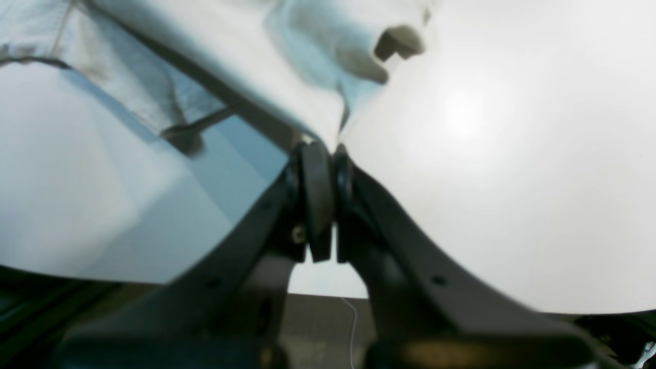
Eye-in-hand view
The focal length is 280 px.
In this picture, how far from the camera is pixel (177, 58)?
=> 137 millimetres.
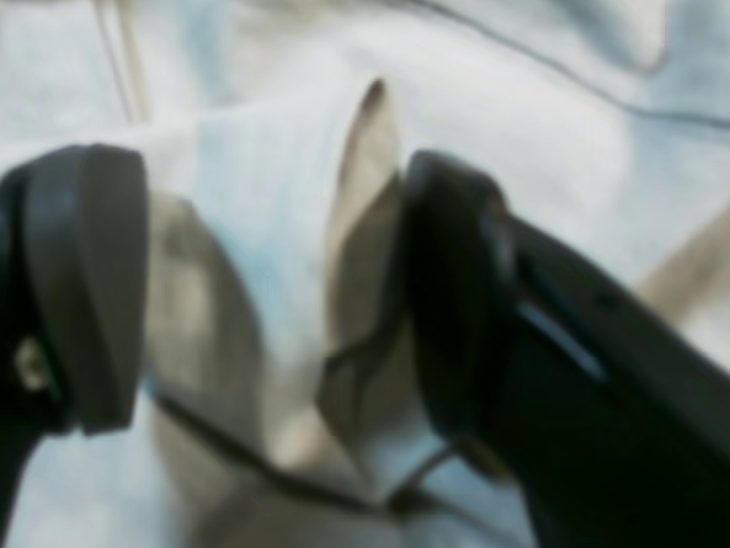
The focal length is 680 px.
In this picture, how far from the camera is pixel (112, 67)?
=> 122 millimetres.
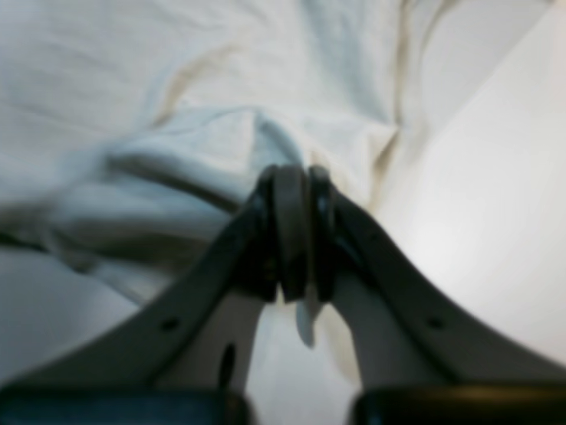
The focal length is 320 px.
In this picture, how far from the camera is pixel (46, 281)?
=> 188 millimetres.
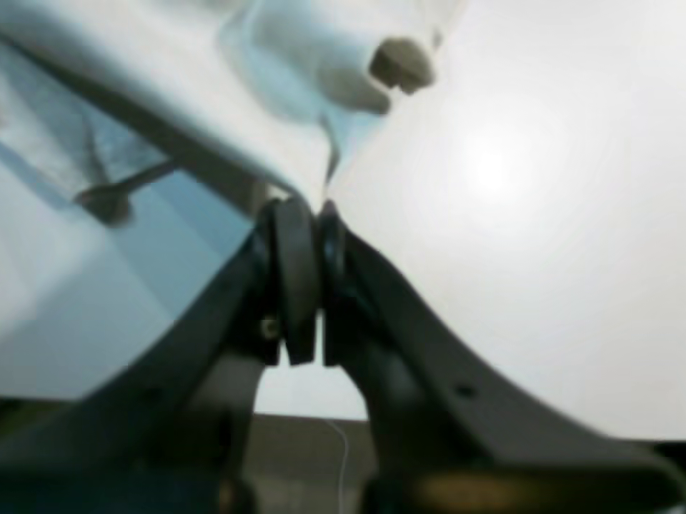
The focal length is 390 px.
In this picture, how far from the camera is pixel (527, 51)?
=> 184 millimetres.
